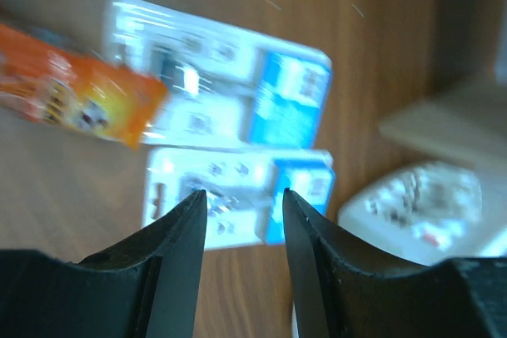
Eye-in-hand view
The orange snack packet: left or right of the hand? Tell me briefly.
Left, I think.

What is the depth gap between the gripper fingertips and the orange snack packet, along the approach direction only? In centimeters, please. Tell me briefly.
Approximately 6.7 centimeters.

